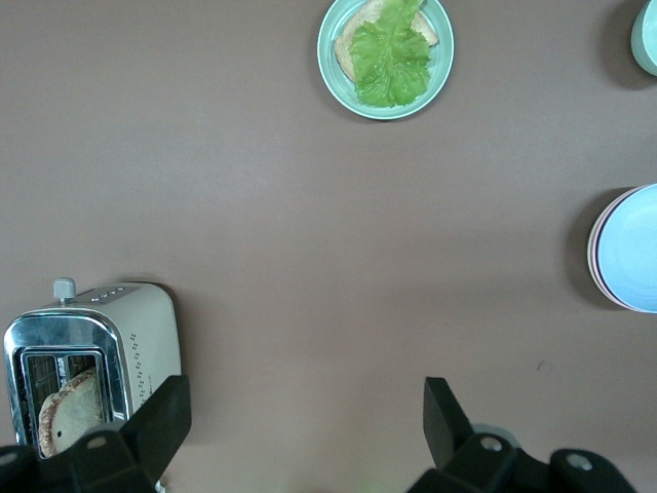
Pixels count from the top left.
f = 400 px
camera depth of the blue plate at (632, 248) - 60.6 centimetres.
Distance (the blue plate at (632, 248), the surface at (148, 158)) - 77.2 centimetres.
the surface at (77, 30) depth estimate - 61.3 centimetres.
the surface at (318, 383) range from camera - 68.0 centimetres.
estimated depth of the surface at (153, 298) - 61.5 centimetres.
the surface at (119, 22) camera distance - 61.0 centimetres.
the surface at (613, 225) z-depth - 58.8 centimetres.
